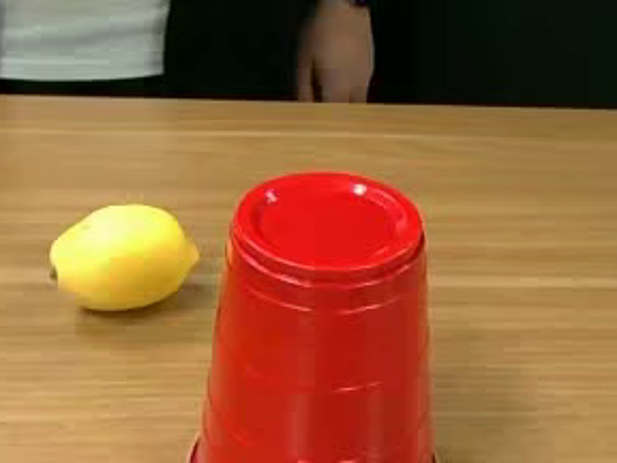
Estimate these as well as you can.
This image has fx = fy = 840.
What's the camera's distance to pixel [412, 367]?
Estimated at 28.1 cm.

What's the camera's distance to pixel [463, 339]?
Estimated at 40.6 cm.

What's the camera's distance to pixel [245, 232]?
Estimated at 26.2 cm.

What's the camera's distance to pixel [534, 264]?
Estimated at 46.2 cm.

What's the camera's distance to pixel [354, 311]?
Estimated at 25.6 cm.

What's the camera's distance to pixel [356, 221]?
Estimated at 27.2 cm.

